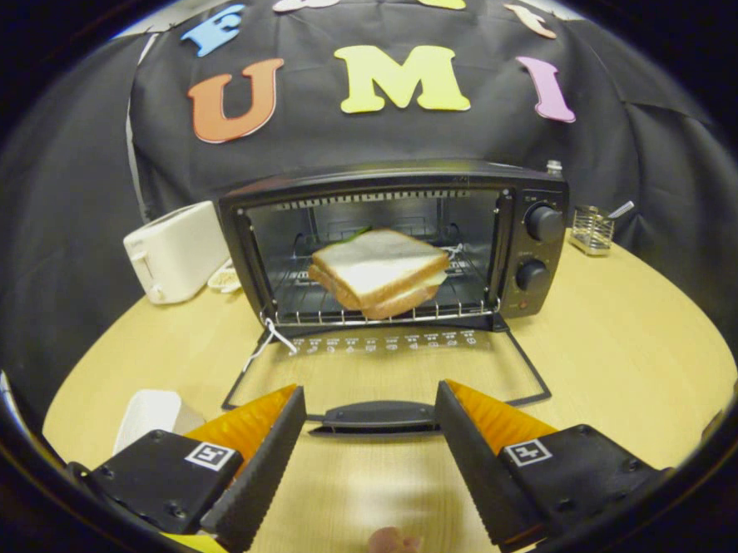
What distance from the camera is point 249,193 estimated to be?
0.670 ft

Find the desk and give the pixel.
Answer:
(621, 345)

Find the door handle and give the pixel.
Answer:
[375, 416]

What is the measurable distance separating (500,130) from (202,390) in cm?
85.3

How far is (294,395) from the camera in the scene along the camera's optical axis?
0.13m

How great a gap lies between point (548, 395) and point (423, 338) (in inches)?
5.97

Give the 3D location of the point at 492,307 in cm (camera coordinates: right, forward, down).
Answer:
(12.9, 25.7, 3.6)

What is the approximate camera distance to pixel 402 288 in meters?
0.22

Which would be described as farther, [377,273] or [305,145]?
[305,145]

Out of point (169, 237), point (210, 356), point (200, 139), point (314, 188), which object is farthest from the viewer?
point (200, 139)

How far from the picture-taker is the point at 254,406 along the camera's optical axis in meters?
0.11

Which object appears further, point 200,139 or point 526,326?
point 200,139

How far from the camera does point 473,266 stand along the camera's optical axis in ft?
1.01

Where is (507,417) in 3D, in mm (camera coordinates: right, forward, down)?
(61, 90, 71)

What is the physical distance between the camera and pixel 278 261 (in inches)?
11.69

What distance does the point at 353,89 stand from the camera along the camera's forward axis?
0.52 m

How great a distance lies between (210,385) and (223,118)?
748 mm

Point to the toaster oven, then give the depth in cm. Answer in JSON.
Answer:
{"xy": [393, 244], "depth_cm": 26.2}

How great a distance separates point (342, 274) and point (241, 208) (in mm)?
115

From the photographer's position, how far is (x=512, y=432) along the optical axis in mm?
78
